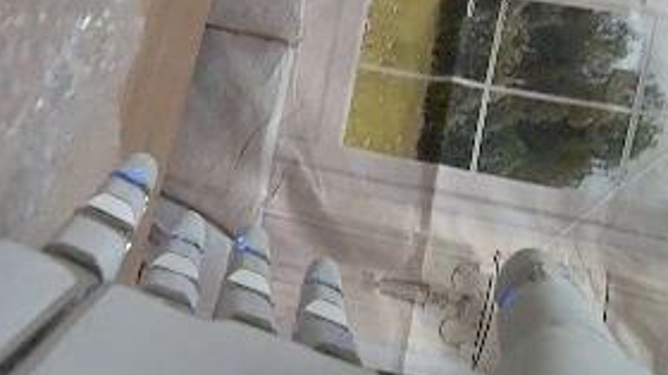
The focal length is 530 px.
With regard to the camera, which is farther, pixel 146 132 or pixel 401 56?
pixel 401 56

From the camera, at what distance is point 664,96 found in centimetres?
50.6

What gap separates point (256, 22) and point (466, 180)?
0.243m

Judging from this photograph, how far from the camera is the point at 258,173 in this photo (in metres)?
0.505

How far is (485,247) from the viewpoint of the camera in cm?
50.8

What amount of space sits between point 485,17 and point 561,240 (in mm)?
203

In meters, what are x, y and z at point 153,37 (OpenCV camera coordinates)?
(-0.122, -0.093, 0.345)

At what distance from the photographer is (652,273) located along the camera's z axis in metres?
0.515

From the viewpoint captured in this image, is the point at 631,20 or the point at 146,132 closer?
the point at 146,132

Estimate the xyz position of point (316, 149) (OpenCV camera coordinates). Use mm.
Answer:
(-20, -33, 511)

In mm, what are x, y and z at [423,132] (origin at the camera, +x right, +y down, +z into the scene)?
(81, -47, 514)

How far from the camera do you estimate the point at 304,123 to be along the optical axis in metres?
0.511

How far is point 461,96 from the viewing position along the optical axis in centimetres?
51.1

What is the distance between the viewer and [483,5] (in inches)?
20.20

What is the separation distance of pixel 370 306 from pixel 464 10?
0.890ft

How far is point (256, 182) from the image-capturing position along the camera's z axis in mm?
504

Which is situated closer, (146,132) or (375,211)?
(146,132)

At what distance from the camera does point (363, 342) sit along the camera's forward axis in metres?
0.511

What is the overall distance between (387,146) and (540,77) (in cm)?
14.9

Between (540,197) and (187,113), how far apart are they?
34.0cm

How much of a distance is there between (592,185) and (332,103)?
24.7 centimetres
